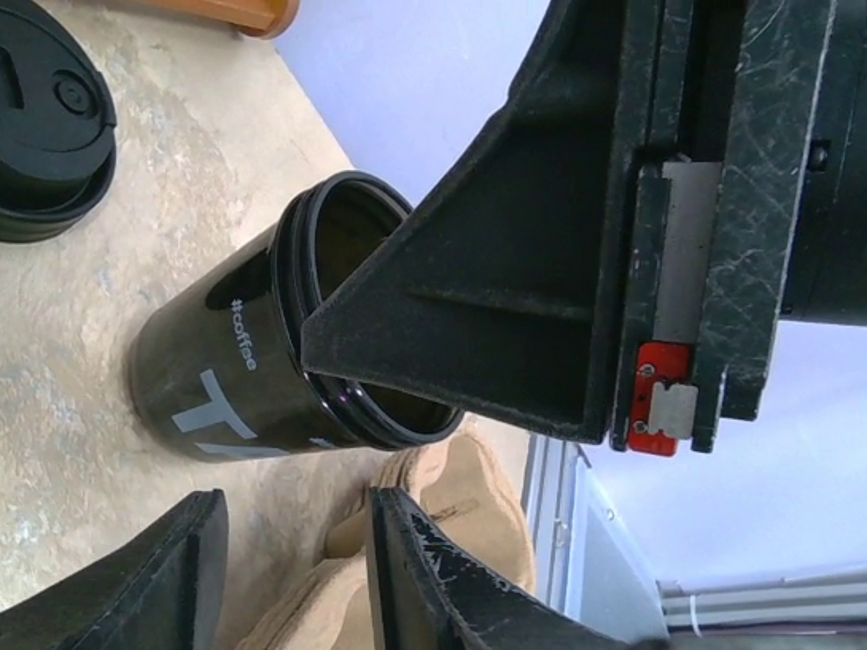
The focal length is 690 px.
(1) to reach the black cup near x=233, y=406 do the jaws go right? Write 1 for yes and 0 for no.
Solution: 0
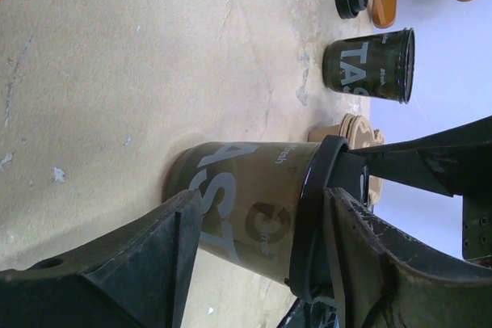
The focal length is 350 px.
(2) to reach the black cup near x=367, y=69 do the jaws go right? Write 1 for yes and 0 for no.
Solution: 1
